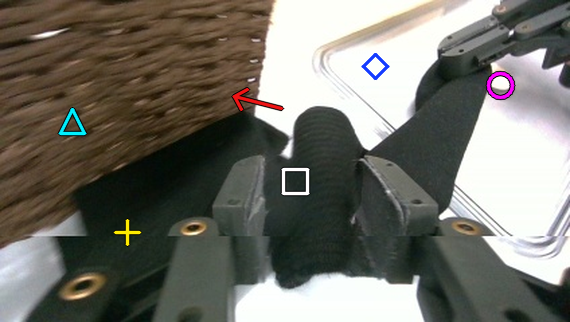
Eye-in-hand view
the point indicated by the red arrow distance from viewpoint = 14.4 cm
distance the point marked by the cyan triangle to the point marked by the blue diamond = 21.1 cm
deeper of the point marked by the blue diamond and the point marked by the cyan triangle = The point marked by the blue diamond
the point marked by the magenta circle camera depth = 25.3 cm
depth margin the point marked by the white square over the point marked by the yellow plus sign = 2.7 cm
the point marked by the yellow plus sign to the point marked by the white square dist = 6.2 cm
